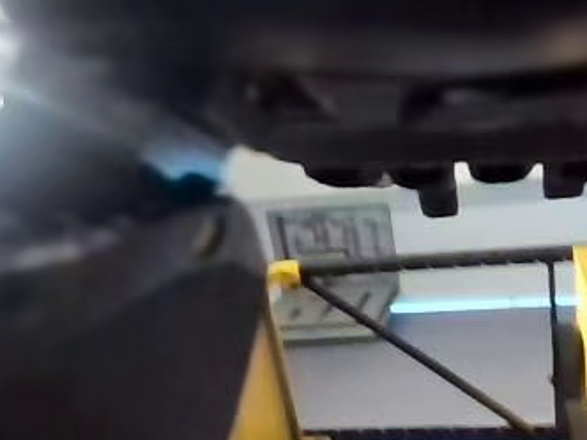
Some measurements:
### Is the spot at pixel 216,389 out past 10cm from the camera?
Nope.

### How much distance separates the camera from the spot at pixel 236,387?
7.5cm.

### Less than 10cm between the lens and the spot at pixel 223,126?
Yep.

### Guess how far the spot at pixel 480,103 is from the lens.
5.9cm.

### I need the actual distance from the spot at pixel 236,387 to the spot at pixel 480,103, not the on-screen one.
4.9cm.

